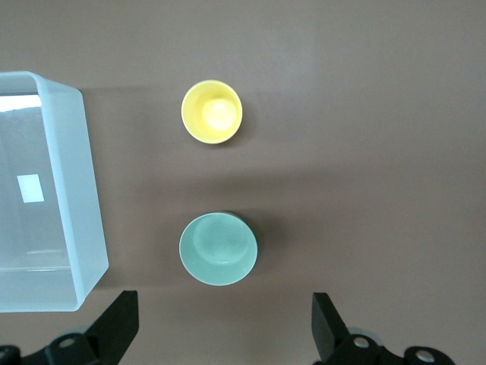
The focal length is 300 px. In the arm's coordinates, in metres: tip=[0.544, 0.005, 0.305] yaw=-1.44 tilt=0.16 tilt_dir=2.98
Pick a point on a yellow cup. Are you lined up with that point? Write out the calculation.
Yellow cup: pixel (211, 108)
Where the gripper would land: (247, 177)
Error right in the image: about -0.054 m
Error up in the image: about 0.107 m
Image right, in the arm's axes = (cos(yaw), sin(yaw)) = (cos(-1.44), sin(-1.44)) = (0.130, -0.991)
Image up, in the arm's axes = (-sin(yaw), cos(yaw)) = (0.991, 0.130)
Move = error right * image right + error up * image up = -0.054 * (0.130, -0.991) + 0.107 * (0.991, 0.130) = (0.099, 0.067) m
Target = tip + move = (0.544, 0.005) + (0.099, 0.067) = (0.643, 0.072) m
Length of the move = sqrt(0.099^2 + 0.067^2) = 0.120 m
Lined up (within 0.02 m)? 0.120 >= 0.02, so no
